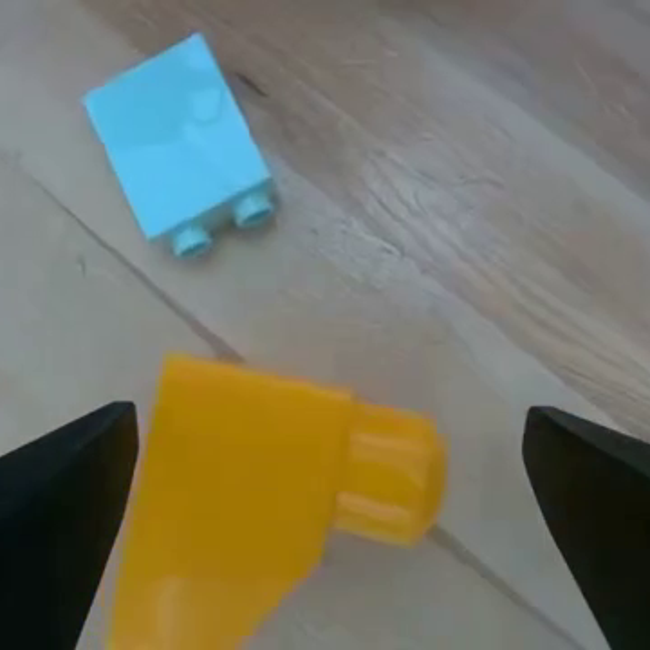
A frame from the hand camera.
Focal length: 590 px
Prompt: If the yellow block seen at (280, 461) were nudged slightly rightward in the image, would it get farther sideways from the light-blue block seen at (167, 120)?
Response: yes

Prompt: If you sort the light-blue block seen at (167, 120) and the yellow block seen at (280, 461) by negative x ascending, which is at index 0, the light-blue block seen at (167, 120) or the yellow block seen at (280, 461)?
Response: the yellow block

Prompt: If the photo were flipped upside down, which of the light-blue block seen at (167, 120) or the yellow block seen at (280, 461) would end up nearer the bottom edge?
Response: the light-blue block

